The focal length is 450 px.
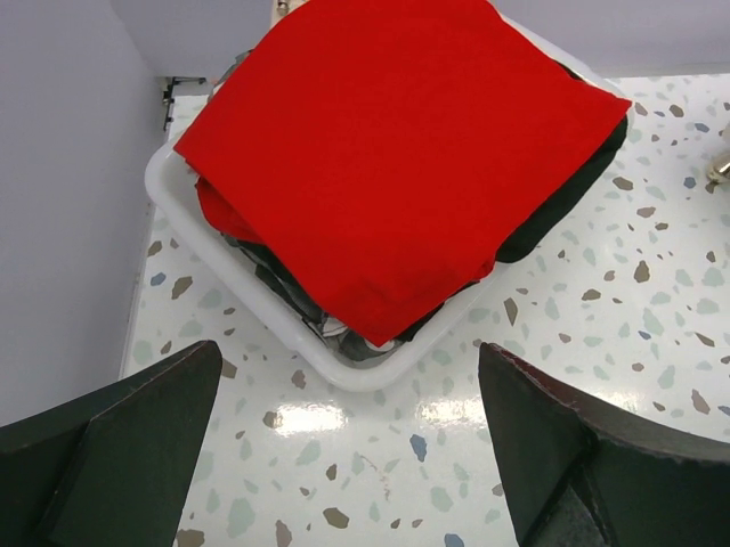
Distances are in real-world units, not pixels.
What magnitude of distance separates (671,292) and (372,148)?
32.5 cm

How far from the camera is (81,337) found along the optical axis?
384 millimetres

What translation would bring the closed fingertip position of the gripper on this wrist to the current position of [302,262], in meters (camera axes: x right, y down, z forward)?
(-0.032, -0.033, 0.110)

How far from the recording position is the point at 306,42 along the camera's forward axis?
0.34 metres

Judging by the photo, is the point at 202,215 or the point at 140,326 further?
the point at 140,326

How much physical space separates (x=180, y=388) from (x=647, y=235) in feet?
1.52

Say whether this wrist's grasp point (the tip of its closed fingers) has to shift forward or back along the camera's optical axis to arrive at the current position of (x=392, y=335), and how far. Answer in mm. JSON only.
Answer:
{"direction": "forward", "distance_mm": 134}

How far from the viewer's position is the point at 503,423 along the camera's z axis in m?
0.12

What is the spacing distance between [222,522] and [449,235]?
11.14 inches

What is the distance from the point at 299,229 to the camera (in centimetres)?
26.1

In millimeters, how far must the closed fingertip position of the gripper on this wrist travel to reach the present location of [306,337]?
155

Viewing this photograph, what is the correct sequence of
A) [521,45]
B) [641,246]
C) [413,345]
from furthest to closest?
[641,246], [521,45], [413,345]

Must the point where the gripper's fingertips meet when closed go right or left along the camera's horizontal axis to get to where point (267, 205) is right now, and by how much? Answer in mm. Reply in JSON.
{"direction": "left", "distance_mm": 55}

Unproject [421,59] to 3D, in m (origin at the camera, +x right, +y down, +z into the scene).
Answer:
(0.038, -0.171, 0.347)

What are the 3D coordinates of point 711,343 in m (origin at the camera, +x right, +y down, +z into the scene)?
(0.305, 0.060, 0.396)

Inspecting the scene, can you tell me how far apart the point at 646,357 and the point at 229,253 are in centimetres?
36.5

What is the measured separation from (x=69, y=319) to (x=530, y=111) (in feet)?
1.34

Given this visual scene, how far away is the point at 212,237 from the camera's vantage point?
1.079 ft

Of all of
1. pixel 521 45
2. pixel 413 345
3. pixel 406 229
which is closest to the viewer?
pixel 406 229

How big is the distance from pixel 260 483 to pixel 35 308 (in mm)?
220

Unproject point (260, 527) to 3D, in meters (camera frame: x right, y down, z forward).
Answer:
(-0.087, 0.195, 0.343)

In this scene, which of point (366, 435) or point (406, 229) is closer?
point (406, 229)

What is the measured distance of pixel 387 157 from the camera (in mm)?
287

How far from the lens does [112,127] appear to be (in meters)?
0.45

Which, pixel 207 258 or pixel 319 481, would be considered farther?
pixel 319 481

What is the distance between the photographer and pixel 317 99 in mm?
312

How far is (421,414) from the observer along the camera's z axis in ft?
1.23
